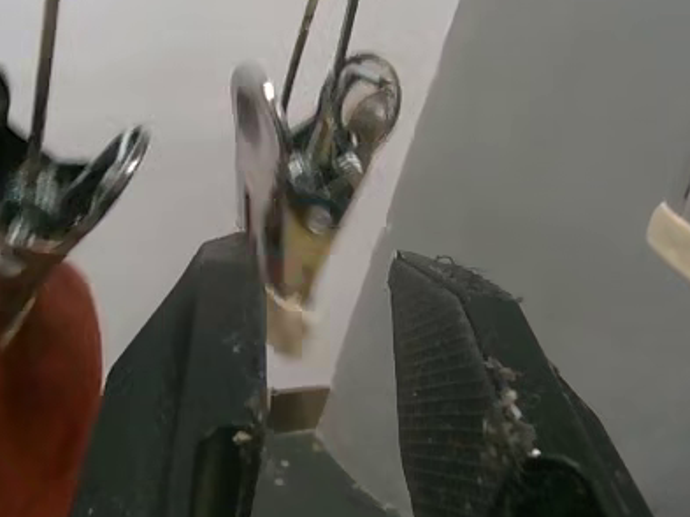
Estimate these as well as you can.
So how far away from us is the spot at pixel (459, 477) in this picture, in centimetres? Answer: 7.5 centimetres from the camera.
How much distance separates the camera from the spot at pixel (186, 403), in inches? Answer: Looks like 2.6 inches.
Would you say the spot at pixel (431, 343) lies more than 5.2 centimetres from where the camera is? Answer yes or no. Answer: Yes
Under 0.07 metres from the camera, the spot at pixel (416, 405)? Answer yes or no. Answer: No
